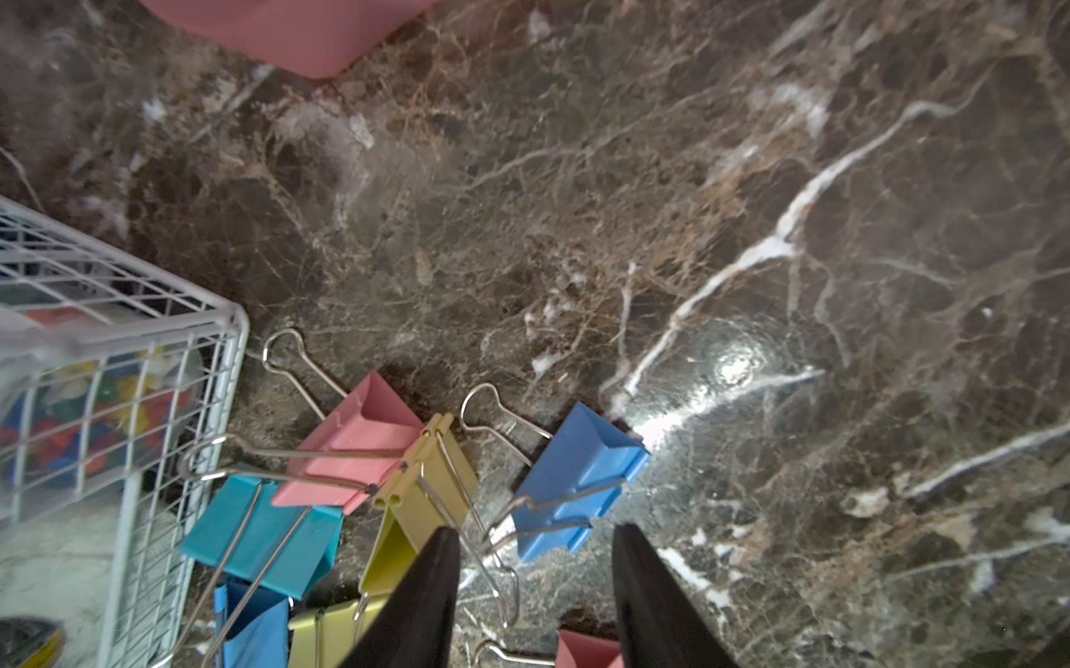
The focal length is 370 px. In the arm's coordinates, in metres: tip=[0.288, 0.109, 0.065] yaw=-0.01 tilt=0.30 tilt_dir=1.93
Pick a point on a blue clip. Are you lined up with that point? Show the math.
Blue clip: at (592, 457)
Going straight down, the gripper lands at: (547, 456)
Offset right in the image ~ 0.016 m
Offset up in the image ~ 0.007 m
Image right, in the arm's axes = (cos(yaw), sin(yaw)) = (cos(-0.01), sin(-0.01)) = (1.000, -0.010)
Image up, in the arm's axes = (-sin(yaw), cos(yaw)) = (0.010, 1.000)
Move = offset right * image right + offset up * image up = 0.016 * (1.000, -0.010) + 0.007 * (0.010, 1.000) = (0.016, 0.007) m
Goal = tip + move = (0.288, 0.109) + (0.016, 0.007) = (0.304, 0.116) m
Distance to move = sqrt(0.016**2 + 0.007**2) = 0.017 m
Lined up (within 0.02 m)? 0.017 < 0.02, so yes
